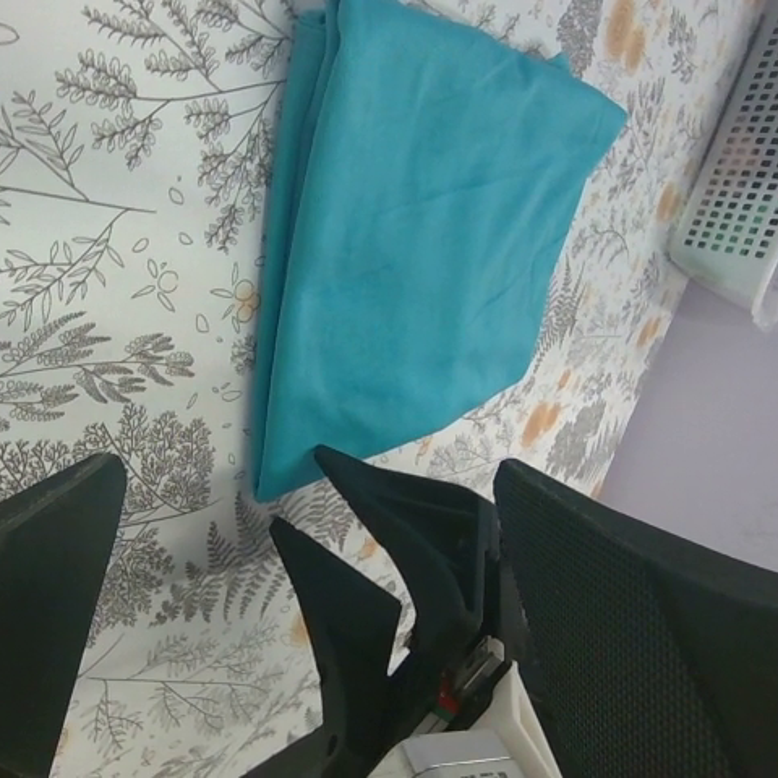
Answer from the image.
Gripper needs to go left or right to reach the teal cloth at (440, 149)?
right
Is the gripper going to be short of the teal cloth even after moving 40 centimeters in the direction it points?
no
